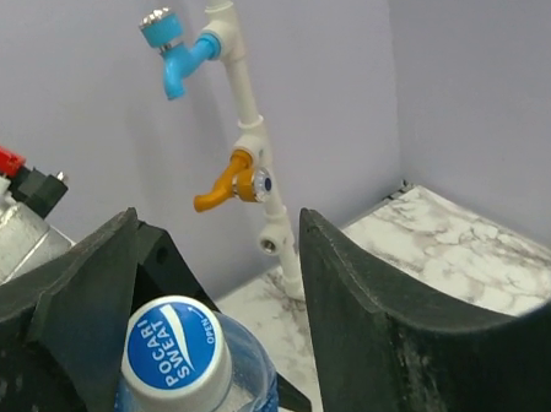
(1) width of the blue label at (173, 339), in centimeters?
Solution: 2.3
